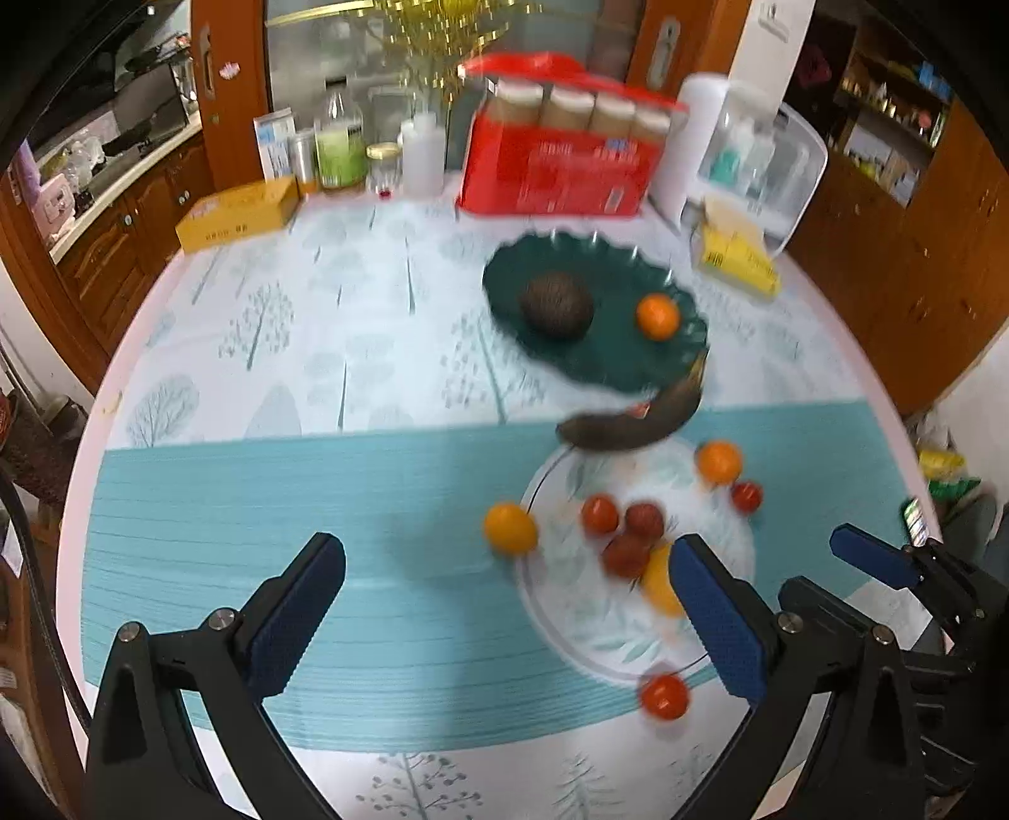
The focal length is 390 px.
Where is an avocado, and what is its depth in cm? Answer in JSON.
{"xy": [555, 303], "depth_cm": 30.4}
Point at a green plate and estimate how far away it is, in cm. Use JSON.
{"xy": [615, 357], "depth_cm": 34.7}
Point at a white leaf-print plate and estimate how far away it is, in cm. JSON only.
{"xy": [600, 624], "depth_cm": 22.8}
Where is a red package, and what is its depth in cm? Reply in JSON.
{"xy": [520, 169], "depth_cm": 40.0}
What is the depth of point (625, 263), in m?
0.422
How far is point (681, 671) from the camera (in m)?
0.212
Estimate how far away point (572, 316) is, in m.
0.308
